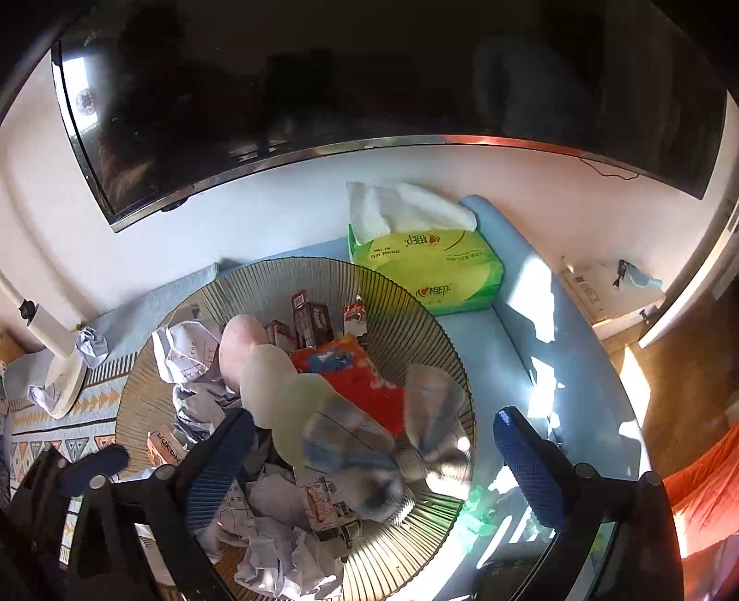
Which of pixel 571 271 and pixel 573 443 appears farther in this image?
pixel 571 271

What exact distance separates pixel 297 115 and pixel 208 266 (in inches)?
10.52

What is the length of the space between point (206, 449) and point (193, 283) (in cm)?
37.4

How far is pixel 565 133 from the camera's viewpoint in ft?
0.648

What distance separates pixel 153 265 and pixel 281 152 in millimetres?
277

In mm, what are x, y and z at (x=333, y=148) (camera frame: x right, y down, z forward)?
(-31, -147, 204)

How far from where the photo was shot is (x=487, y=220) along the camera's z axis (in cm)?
29.0

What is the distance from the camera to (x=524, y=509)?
0.589 feet

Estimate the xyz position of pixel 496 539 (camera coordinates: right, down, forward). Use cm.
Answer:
(10.3, 17.7, 16.8)

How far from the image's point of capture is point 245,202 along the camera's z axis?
0.969ft

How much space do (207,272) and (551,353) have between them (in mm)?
434

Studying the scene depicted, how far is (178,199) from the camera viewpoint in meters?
0.194

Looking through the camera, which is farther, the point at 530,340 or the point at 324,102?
the point at 530,340

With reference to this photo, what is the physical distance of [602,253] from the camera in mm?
506

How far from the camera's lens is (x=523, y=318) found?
250 millimetres

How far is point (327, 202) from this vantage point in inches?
12.89

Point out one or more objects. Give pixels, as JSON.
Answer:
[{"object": "plaid cloth", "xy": [370, 453]}]

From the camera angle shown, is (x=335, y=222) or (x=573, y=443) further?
(x=335, y=222)
